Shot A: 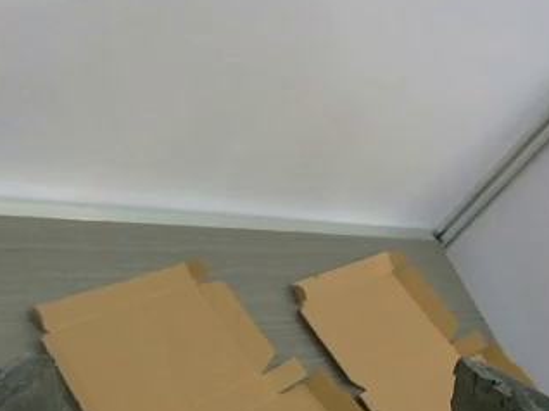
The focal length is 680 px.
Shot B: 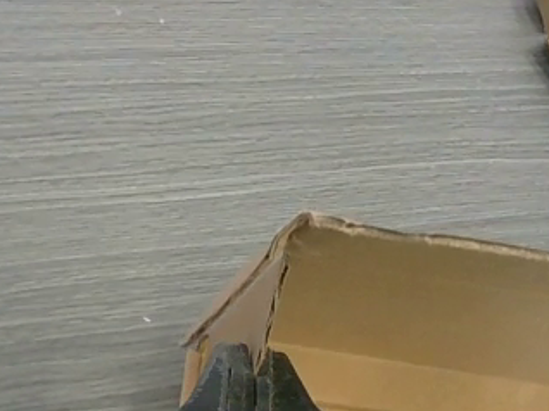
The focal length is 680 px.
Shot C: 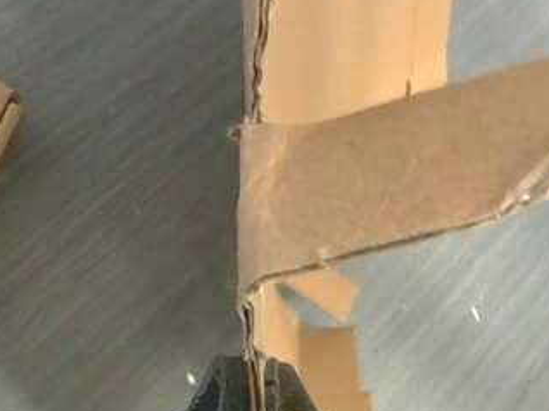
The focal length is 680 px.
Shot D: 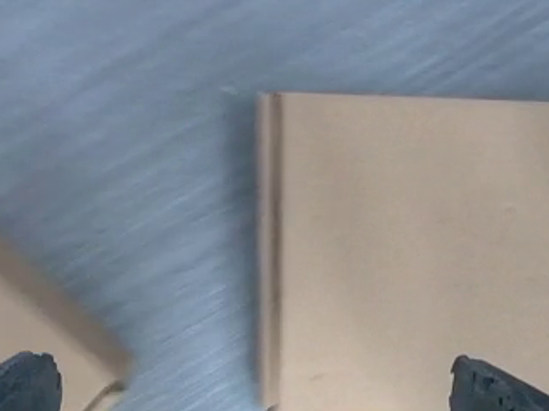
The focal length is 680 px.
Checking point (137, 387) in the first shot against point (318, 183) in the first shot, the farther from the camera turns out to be point (318, 183) in the first shot.
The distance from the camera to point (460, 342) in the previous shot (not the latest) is 0.40 m.
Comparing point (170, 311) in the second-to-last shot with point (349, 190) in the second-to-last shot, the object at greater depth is point (170, 311) in the second-to-last shot.
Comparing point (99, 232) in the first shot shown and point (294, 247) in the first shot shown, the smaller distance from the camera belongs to point (99, 232) in the first shot shown.
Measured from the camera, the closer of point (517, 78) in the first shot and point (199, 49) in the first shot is point (199, 49) in the first shot.
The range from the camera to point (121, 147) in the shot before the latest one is 0.32 m.
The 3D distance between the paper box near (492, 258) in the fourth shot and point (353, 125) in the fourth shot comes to 0.08 m.
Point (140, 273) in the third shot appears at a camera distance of 0.32 m.
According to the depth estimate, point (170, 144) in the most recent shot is 0.30 m from the camera.
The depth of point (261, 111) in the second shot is 0.33 m.
